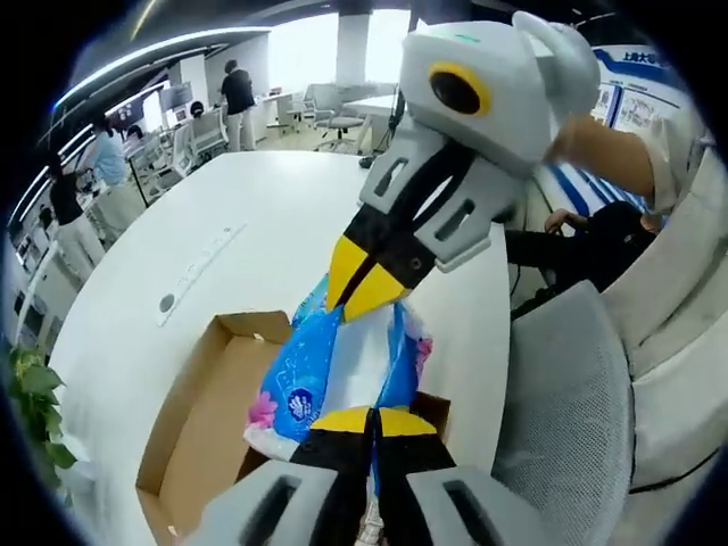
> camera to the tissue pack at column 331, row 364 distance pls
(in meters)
0.131 m
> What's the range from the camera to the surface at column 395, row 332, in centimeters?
14.1 cm
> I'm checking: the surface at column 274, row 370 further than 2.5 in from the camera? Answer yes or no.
yes
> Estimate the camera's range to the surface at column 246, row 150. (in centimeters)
267.7 cm
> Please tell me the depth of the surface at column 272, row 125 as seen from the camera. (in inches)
121.6 in
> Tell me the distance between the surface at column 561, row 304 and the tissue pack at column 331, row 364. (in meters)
0.326 m
